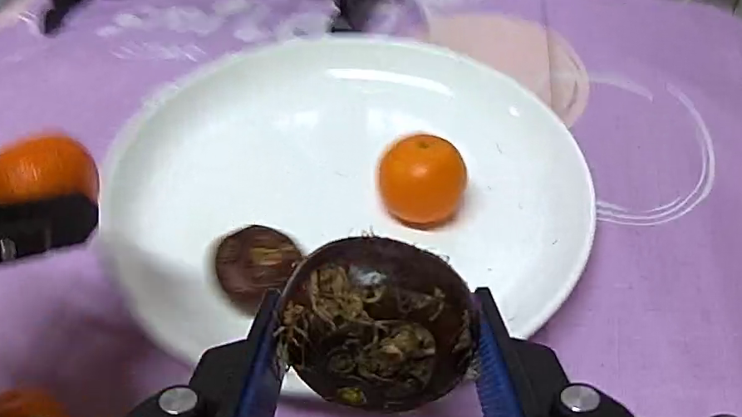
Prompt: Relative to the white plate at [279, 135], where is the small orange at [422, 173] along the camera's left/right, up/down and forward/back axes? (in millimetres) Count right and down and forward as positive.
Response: (+82, +23, -70)

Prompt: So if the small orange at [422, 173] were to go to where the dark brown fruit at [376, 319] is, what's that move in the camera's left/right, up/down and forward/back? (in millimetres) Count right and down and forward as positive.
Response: (-20, +28, -148)

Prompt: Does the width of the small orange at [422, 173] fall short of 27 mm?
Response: no

